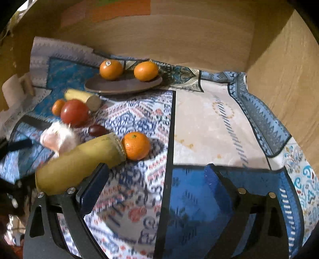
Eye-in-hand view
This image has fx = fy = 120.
<question>Looking at this photo, what's the depth of pixel (194, 71)? Answer in a sentence.</question>
<answer>The estimated depth of pixel (194, 71) from the camera is 30 cm.</answer>
<question>Is the small orange mandarin at (136, 146) more in the foreground than pixel (251, 115)? (yes/no)</question>
<answer>yes</answer>
<question>Who's closer to the camera, pixel (150, 200) or pixel (130, 232)? Answer in a sentence.</question>
<answer>When pixel (150, 200) and pixel (130, 232) are compared by distance to the camera, the closer is pixel (130, 232).</answer>
<question>How do pixel (243, 160) and pixel (210, 83) compare, which is closer to the camera? Answer in a sentence.</question>
<answer>Comparing how far pixel (243, 160) and pixel (210, 83) are from the camera, the nearer is pixel (243, 160).</answer>
<question>Say the depth of pixel (244, 47). Answer in a sentence.</question>
<answer>The picture puts pixel (244, 47) at a depth of 23 cm.</answer>
